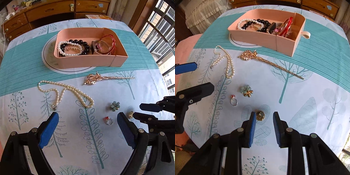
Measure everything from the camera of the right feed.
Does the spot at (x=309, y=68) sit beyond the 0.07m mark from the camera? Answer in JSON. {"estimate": true}
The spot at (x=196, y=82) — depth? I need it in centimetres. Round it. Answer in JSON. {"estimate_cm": 20}
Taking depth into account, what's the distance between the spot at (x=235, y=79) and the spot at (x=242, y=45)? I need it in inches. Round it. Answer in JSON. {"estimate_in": 4}
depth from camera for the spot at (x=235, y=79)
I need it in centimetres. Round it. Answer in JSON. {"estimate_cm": 17}
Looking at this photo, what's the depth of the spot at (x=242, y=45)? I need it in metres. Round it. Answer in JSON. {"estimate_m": 0.19}
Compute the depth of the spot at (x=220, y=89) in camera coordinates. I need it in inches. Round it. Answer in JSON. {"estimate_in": 7}
